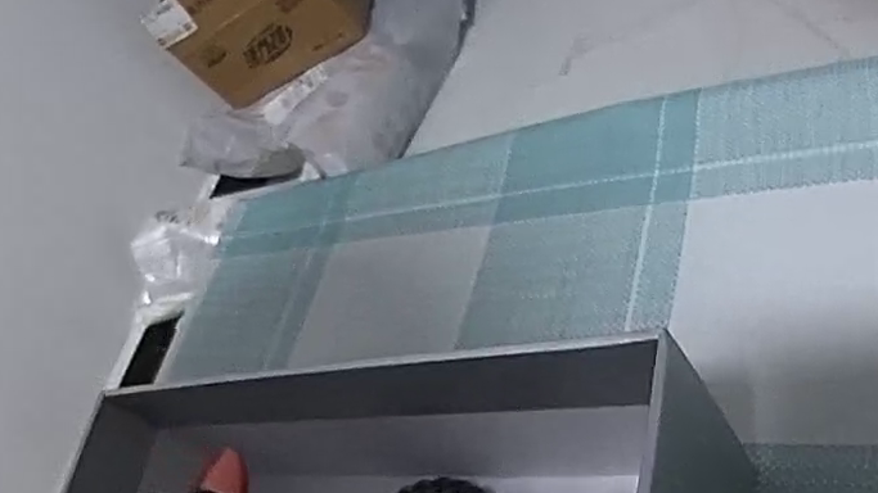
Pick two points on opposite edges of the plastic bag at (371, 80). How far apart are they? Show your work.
Actual span ≈ 42.6 cm
Edges: (250, 175), (470, 3)
Span in the image = √((470 - 250)² + (175 - 3)²) = 279 px
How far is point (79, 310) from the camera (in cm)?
109.8
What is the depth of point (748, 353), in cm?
18.0
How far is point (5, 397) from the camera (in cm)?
101.8
